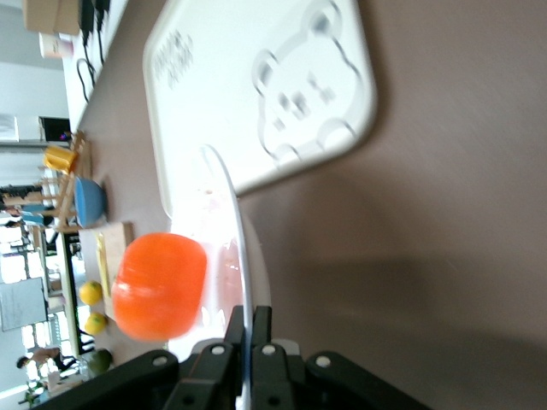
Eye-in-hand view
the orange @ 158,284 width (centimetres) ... 5.1
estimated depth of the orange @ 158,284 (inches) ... 7.6
